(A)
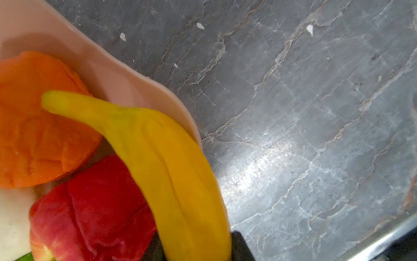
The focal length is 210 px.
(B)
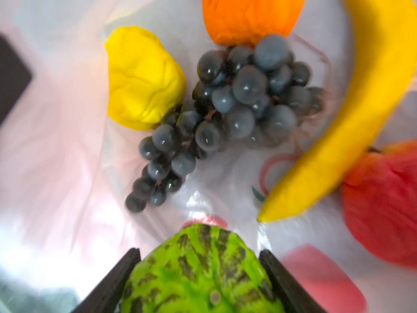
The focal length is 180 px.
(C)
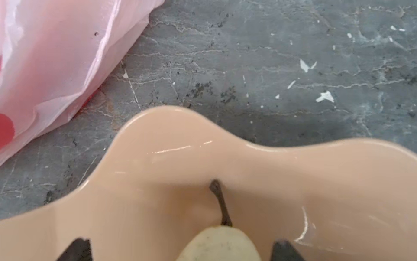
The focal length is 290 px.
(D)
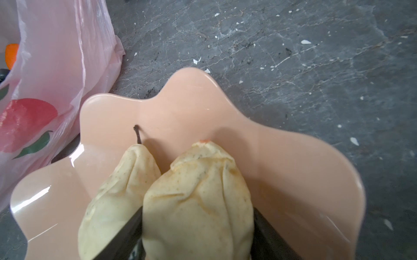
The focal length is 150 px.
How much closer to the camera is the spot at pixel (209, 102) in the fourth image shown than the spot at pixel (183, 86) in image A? 5.6 centimetres
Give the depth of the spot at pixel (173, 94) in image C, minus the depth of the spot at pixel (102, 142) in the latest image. 5.9 centimetres
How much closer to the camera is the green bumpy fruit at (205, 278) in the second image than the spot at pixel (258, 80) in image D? 9.7 centimetres
